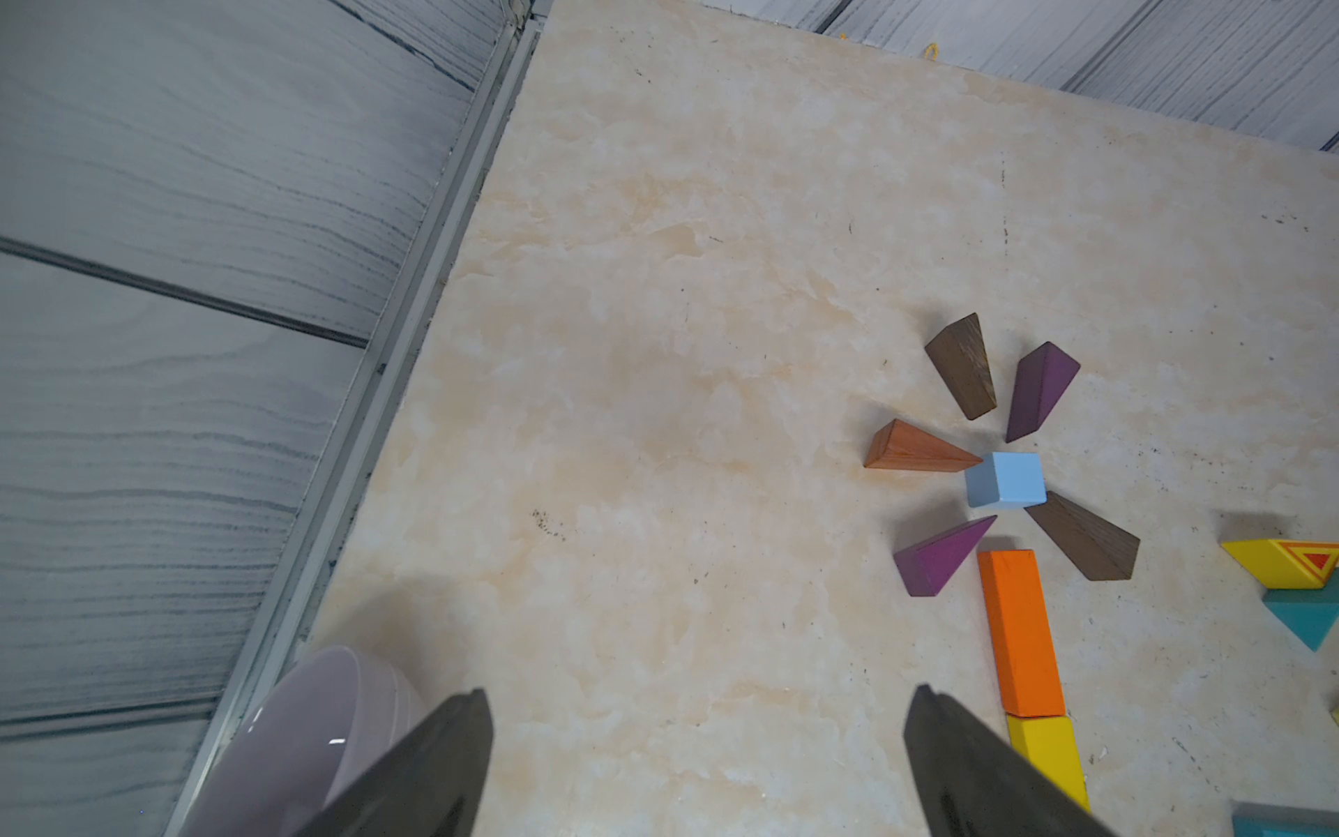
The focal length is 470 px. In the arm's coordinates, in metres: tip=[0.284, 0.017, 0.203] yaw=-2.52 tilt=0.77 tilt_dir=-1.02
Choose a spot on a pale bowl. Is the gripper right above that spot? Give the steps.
Pale bowl: pixel (311, 723)
Where the gripper would land: (663, 636)
Offset right in the picture: about -0.184 m
Offset up in the picture: about -0.037 m
Picture right, in the arm's axes = (cos(yaw), sin(yaw)) = (cos(-2.52), sin(-2.52)) = (-0.813, -0.582)
Picture up, in the arm's axes = (-sin(yaw), cos(yaw)) = (0.582, -0.813)
Move = offset right * picture right + offset up * picture up = -0.184 * (-0.813, -0.582) + (-0.037) * (0.582, -0.813) = (0.128, 0.137) m
Goal = tip + move = (0.284, 0.017) + (0.128, 0.137) = (0.412, 0.154) m
Distance to move = sqrt(0.128^2 + 0.137^2) = 0.187 m
Lined up (within 0.02 m)? 0.187 >= 0.02, so no
